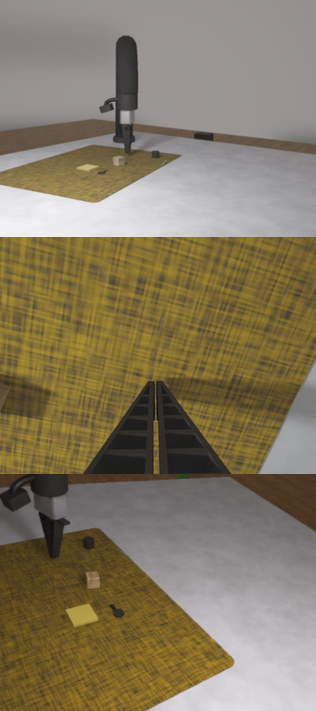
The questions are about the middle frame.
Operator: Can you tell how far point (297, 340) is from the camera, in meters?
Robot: 0.153
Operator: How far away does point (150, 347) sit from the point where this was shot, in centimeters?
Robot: 15.1
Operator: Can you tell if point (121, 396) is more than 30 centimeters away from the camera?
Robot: no
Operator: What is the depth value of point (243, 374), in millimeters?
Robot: 159
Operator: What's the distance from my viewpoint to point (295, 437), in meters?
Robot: 0.180
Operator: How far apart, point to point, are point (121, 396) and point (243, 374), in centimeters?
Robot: 9.1
